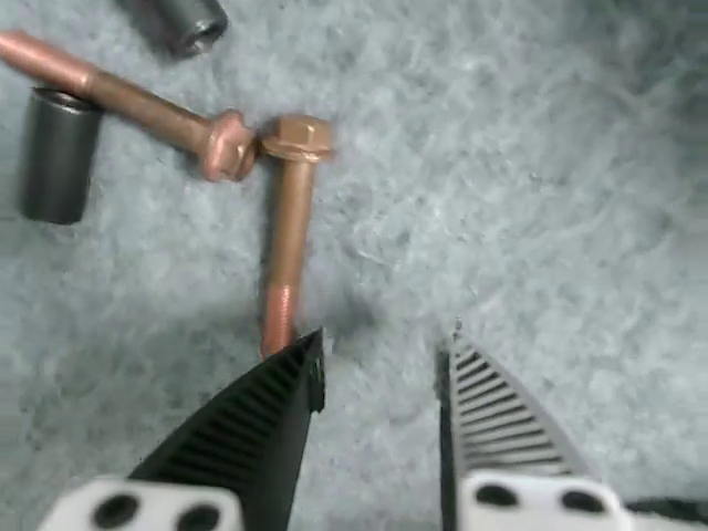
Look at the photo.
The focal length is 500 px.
How far from the camera would you say the point at x=100, y=295 is in centimetres? Answer in a sentence. Answer: The z-distance from the camera to the point at x=100, y=295 is 16.6cm.
Is the point at x=583, y=95 located more distant from the camera compared to the point at x=50, y=229? Answer: no
How far is the point at x=248, y=189 from the point at x=249, y=503 in centimetres? Answer in a sentence. Answer: The direct distance between the point at x=248, y=189 and the point at x=249, y=503 works out to 9.5cm.
Can you tell if the point at x=100, y=181 is more than 20cm away from the camera? Answer: no
Is the point at x=248, y=189 nearer to the point the photo was taken from than the point at x=249, y=503? Answer: no
